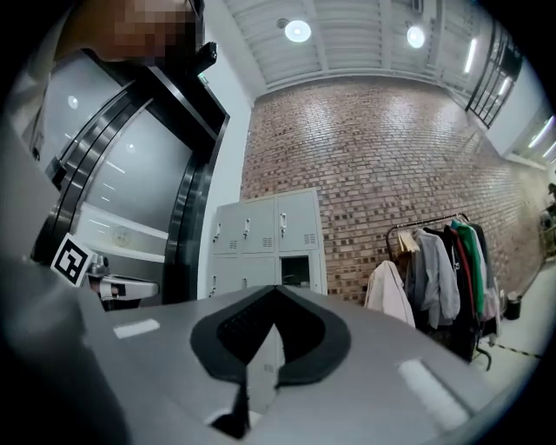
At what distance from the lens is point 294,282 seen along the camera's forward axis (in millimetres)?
816

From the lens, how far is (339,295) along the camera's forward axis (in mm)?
1018
